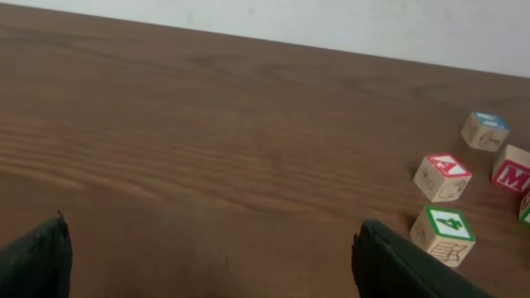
> Which way should the blue-faced cube near x=486, y=129 slide to get closer to the centre of the photo, right or left?
left
> If this photo were rotated 180 degrees, would the blue-faced cube near x=486, y=129 end up right of centre?
no
